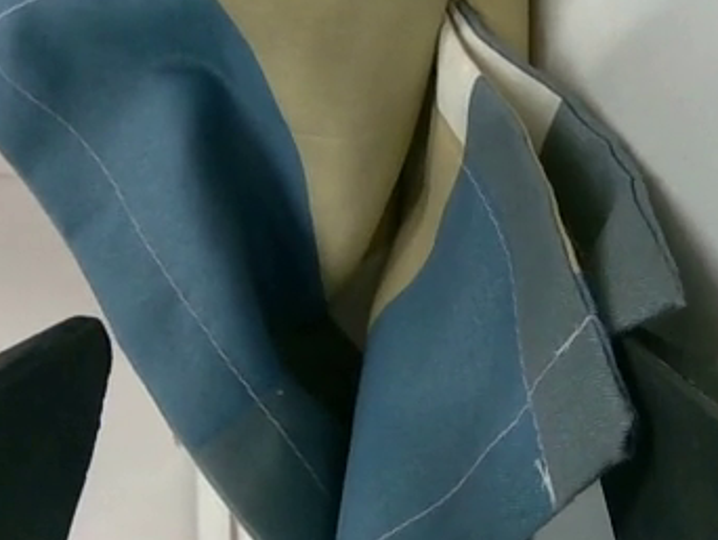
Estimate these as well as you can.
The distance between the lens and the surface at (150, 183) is 19.9 cm.
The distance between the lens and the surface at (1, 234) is 88.3 cm.
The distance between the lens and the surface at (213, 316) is 19.8 cm.
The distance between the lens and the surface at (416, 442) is 17.7 cm.
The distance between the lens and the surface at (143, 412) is 86.9 cm.
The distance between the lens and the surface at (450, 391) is 16.9 cm.
